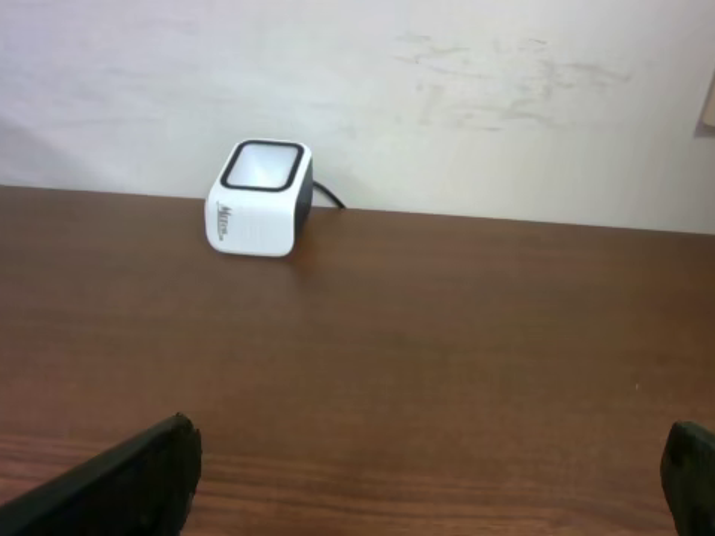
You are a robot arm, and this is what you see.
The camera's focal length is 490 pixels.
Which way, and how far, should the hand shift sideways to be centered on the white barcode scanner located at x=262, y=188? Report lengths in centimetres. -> Left 17.2 centimetres
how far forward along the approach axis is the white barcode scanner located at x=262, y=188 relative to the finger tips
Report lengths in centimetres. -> 40.5 centimetres
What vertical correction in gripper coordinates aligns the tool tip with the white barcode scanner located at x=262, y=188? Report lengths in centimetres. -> Down 6.0 centimetres
